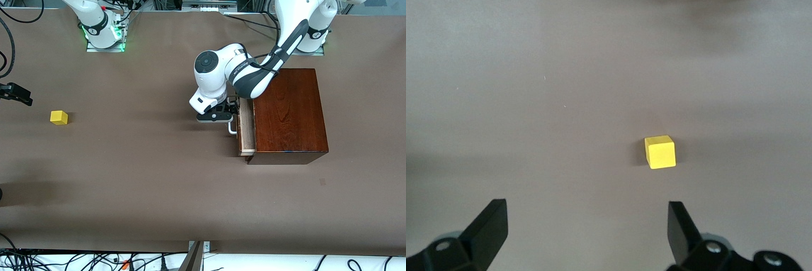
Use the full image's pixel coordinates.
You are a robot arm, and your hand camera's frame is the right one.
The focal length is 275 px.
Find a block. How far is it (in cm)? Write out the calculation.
Pixel: (661, 152)
Endpoints: (658, 136), (662, 167)
Size in the image = √((662 - 658)² + (167 - 136)²) = 31 px
Physical size ≈ 6.1 cm
Depth = focal length · physical size / size in the image = 275 · 6.1 / 31 = 54.1 cm
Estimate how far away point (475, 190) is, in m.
0.584
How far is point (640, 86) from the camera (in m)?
0.544
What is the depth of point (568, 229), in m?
0.607
